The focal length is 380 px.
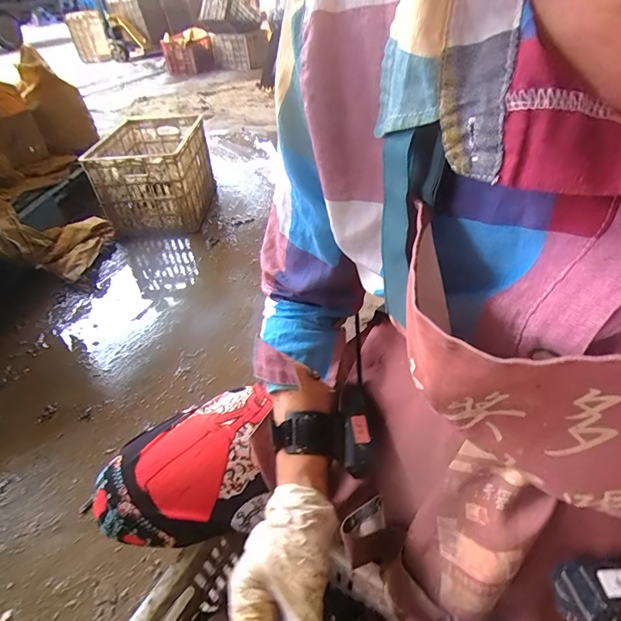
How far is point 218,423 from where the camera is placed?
420 mm

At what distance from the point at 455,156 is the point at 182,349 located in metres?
1.001

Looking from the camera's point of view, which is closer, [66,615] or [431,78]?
[431,78]

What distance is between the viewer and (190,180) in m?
1.452

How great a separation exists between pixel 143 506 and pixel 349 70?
427mm

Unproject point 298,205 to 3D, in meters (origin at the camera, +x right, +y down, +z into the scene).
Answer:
(-0.009, -0.077, 0.283)

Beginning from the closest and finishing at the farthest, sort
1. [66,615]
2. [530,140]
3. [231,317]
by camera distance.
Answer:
[530,140]
[66,615]
[231,317]

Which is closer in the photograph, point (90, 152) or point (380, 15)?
point (380, 15)

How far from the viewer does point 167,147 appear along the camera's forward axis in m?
1.626

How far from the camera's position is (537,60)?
5.17 inches

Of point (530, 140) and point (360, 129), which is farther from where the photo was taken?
point (360, 129)

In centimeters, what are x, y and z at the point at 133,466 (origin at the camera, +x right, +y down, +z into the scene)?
(-19.1, 16.8, 41.3)

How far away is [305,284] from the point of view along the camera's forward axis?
334mm

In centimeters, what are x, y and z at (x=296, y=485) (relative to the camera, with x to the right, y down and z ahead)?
(-1.1, 13.8, 30.3)

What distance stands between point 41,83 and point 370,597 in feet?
5.677

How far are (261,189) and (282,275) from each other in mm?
1519

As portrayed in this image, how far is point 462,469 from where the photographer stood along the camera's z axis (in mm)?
276

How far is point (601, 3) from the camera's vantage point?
127mm

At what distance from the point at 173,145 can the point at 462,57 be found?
67.44 inches

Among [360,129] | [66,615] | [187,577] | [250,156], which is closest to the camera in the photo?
[360,129]

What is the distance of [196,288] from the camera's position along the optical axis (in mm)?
1307

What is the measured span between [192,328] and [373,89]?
100.8 centimetres

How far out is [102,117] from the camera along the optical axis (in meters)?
2.328
